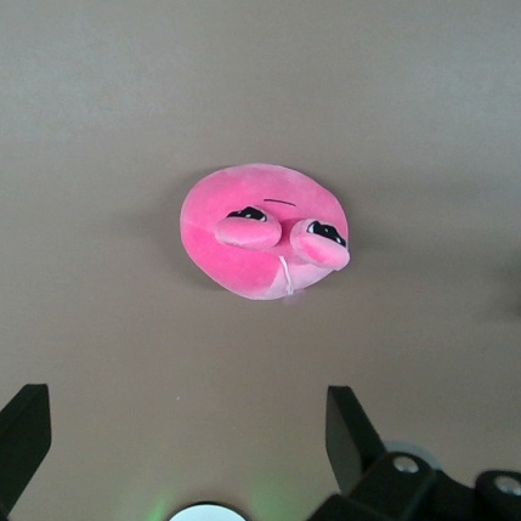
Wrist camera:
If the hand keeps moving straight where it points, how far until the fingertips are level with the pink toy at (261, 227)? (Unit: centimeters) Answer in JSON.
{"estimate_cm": 27.0}
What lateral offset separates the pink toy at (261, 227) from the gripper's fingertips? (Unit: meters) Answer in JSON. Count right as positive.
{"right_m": 0.049}
